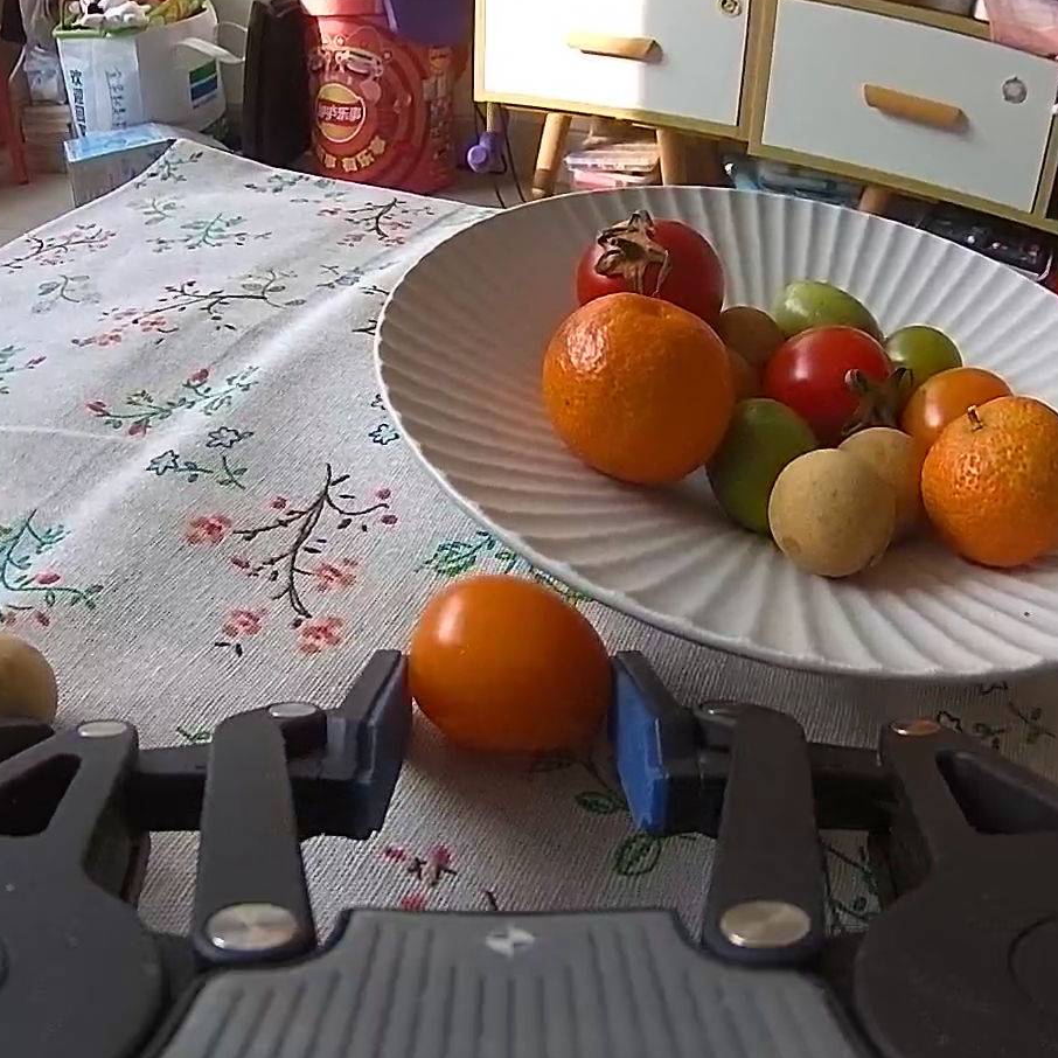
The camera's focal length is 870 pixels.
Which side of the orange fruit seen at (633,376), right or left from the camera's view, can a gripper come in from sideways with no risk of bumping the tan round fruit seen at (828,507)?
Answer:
left
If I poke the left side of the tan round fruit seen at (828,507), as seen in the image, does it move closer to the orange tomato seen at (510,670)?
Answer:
no
